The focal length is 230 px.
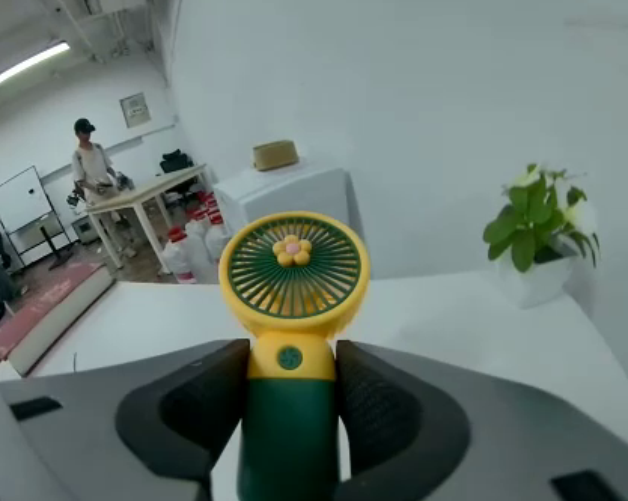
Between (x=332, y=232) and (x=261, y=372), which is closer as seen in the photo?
(x=261, y=372)

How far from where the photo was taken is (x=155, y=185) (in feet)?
5.635

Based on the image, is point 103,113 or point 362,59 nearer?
point 362,59

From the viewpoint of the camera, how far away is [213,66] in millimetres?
1021

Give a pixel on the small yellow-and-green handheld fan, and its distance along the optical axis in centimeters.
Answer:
(292, 274), 11.8 centimeters

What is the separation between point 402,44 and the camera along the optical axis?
0.295m

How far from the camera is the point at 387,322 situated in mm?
268

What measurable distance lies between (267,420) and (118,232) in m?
3.379

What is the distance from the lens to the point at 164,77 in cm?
303.9

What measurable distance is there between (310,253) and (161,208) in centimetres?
364.7

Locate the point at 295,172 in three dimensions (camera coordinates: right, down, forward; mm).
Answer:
(-44, -194, 540)

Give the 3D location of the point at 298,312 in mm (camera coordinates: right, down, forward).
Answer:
(-7, 31, 111)

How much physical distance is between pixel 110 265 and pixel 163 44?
3202 millimetres

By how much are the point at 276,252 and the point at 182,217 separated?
3804 millimetres

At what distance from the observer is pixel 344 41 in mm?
375

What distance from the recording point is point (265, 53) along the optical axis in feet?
1.962

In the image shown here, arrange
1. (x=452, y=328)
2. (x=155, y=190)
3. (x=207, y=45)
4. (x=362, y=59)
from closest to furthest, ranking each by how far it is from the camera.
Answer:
(x=452, y=328), (x=362, y=59), (x=207, y=45), (x=155, y=190)

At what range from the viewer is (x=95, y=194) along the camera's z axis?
1.898 m
